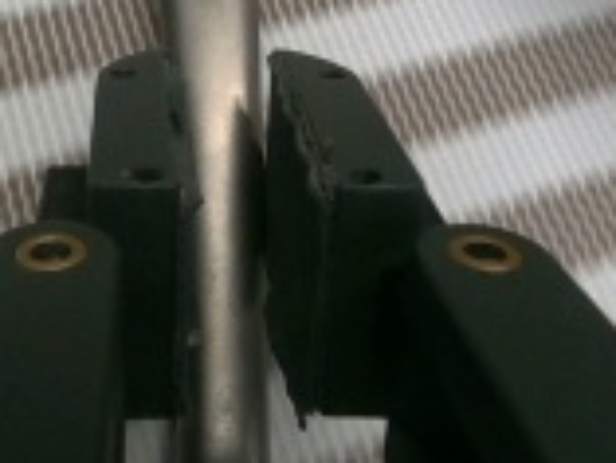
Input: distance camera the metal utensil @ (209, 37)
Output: about 102 mm
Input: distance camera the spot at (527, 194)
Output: about 123 mm
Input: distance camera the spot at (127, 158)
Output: about 80 mm
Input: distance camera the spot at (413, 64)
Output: about 124 mm
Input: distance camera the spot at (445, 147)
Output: about 122 mm
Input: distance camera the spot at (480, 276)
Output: about 74 mm
